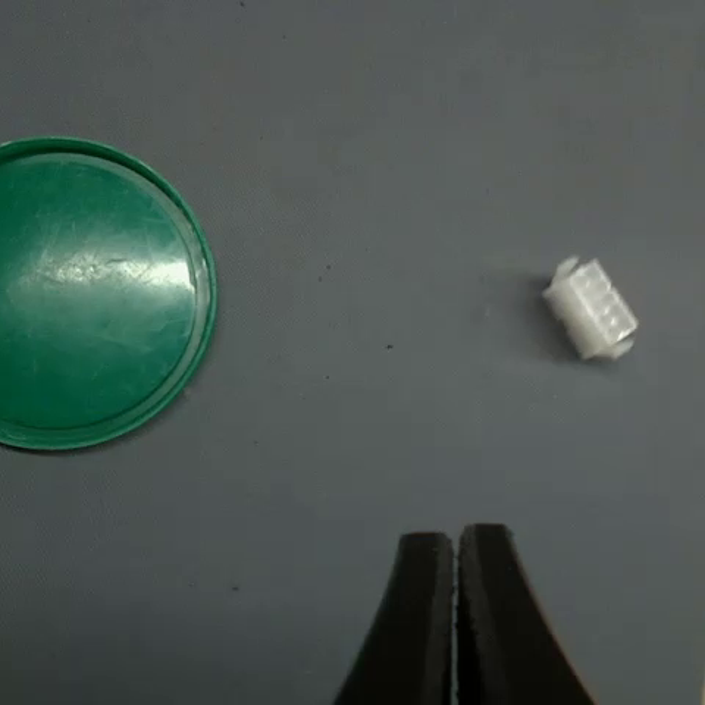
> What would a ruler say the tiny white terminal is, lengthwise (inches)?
1.3 inches
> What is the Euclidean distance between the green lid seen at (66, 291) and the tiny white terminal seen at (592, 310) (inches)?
5.8 inches
